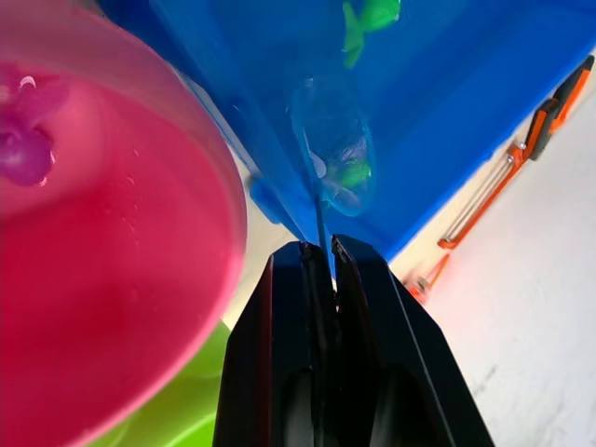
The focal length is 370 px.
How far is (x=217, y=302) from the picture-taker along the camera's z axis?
0.11m

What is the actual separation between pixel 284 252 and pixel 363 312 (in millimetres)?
26

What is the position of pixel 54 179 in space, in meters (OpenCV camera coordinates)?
(-0.098, -0.017, 0.146)

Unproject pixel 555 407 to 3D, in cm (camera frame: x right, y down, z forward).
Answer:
(41.8, 30.3, 58.5)

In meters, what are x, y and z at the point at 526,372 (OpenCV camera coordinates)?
(0.388, 0.257, 0.611)

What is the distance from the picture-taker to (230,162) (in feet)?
0.29

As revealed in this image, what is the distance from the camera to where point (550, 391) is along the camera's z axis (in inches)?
23.33

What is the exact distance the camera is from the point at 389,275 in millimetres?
72

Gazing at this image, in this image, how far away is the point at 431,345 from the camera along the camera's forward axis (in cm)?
6.1

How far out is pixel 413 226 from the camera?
0.25 m

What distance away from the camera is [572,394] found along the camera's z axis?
0.58 meters

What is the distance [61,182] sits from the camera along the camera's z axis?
0.15 m

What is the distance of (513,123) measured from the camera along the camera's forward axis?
0.867 ft
